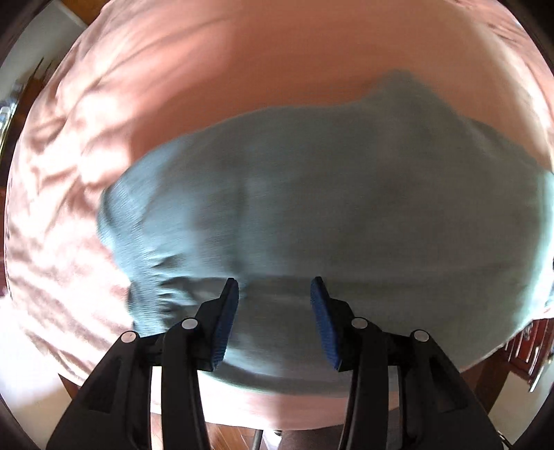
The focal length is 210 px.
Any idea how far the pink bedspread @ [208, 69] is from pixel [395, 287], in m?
Straight line: 0.274 metres.
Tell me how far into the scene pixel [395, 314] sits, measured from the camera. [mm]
Estimated at 130 millimetres.
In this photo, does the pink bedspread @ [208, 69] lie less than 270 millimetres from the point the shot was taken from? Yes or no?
yes
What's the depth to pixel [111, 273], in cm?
17.7 centimetres, roughly.
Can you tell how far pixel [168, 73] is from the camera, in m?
The depth is 0.185 metres.
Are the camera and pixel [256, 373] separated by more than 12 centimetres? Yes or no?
yes
